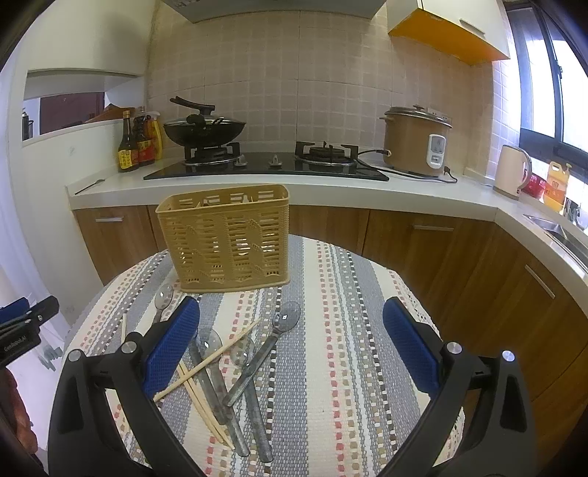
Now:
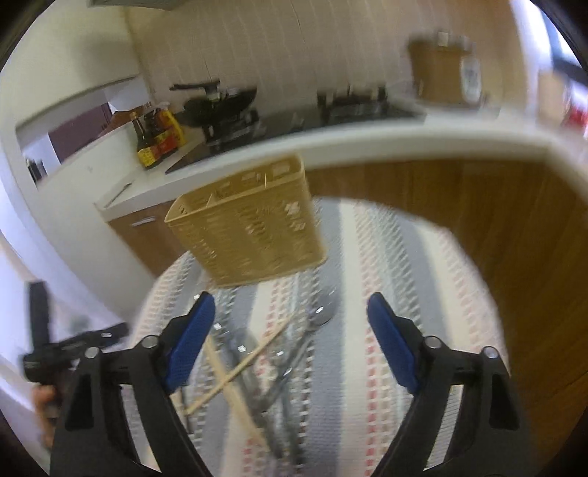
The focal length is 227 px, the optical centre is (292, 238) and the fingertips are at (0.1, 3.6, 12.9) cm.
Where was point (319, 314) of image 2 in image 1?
[282, 323]
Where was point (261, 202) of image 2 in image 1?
[247, 216]
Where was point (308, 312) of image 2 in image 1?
[273, 320]
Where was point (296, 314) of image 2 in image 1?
[260, 321]
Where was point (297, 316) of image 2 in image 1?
[261, 323]
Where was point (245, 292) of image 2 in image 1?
[210, 299]
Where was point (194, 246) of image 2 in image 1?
[176, 244]
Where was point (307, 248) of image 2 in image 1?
[275, 267]
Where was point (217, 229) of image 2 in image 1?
[202, 231]
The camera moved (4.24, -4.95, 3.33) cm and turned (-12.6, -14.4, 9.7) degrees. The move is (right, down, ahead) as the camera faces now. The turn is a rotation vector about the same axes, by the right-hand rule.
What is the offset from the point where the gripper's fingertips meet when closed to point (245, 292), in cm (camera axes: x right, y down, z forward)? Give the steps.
Match in image 1: (210, 299)
Lens distortion: too large to triangulate
Depth ≈ 33.2 cm
Right of the camera ≈ -7.2 cm
Down from the camera ≈ 8.2 cm
Offset = (right, down, depth) − fingertips = (-7.2, 8.2, 33.2) − (0.1, 3.6, 12.9) = (-7.3, 4.6, 20.3) cm
Between the fingers? no
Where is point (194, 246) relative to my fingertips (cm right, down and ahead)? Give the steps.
Match in image 1: (176, 244)
Lens distortion: too large to triangulate
Depth ≈ 28.8 cm
Right of the camera ≈ -13.3 cm
Down from the camera ≈ 1.1 cm
Offset = (right, down, depth) − fingertips = (-13.3, 1.1, 28.8) − (0.1, 3.6, 12.9) = (-13.4, -2.5, 15.9) cm
Between the fingers? no
